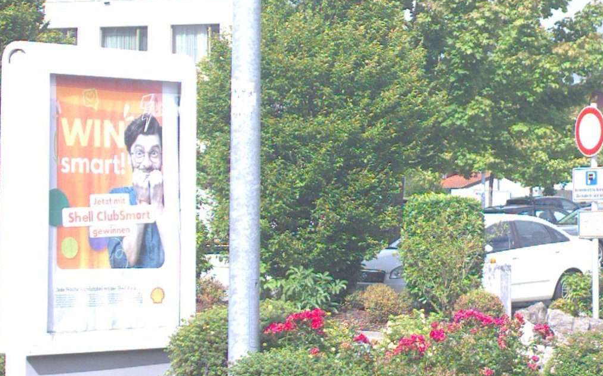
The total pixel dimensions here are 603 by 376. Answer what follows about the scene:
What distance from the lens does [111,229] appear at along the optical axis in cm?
1349

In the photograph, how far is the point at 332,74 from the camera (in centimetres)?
2632

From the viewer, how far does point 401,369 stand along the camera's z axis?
38.3ft

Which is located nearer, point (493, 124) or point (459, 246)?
point (459, 246)

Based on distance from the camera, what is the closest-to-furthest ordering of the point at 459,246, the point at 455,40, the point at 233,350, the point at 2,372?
the point at 233,350 < the point at 2,372 < the point at 459,246 < the point at 455,40

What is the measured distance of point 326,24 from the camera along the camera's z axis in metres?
26.7

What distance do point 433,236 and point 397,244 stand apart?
1.19 m

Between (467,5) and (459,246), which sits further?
(467,5)

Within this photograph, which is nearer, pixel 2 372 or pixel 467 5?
pixel 2 372

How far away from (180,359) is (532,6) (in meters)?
18.4

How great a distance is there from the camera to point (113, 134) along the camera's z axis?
13.5m

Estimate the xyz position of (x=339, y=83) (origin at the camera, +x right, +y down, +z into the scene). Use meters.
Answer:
(0.49, -1.34, 26.50)

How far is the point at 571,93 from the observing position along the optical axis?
32607 millimetres

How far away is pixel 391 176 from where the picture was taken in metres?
26.5

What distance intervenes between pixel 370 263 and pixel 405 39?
10.1ft

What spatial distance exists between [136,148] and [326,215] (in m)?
13.4

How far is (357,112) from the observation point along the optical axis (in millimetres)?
26457

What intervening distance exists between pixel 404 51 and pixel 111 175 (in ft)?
44.9

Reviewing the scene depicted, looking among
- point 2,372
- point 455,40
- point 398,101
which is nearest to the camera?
point 2,372

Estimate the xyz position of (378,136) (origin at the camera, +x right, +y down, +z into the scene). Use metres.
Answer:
(1.00, -0.66, 26.42)

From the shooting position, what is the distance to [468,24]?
2930 centimetres

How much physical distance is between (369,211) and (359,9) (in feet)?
8.80

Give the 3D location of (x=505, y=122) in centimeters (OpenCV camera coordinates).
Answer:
(295, -94, 2943)
